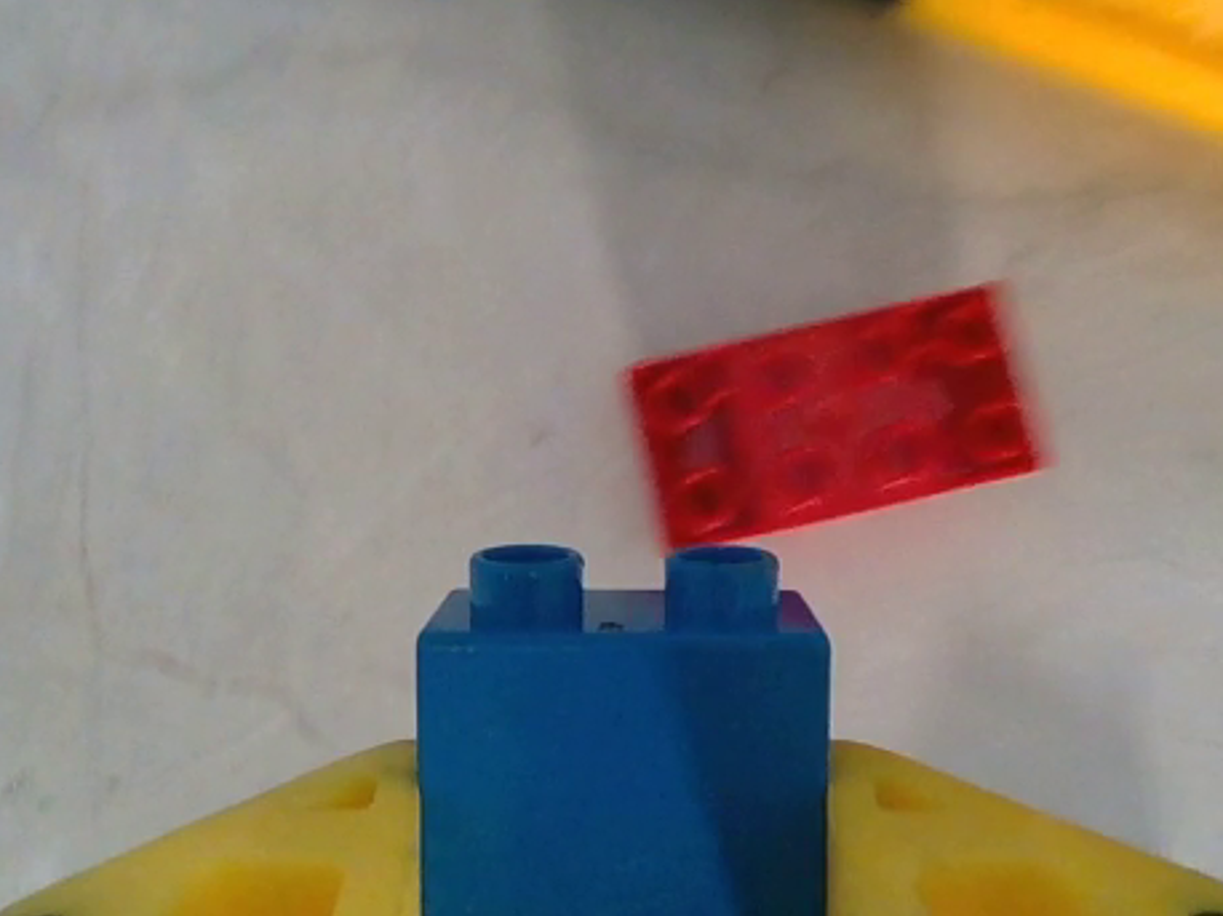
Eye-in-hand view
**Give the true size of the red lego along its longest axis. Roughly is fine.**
60 mm

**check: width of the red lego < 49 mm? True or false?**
true

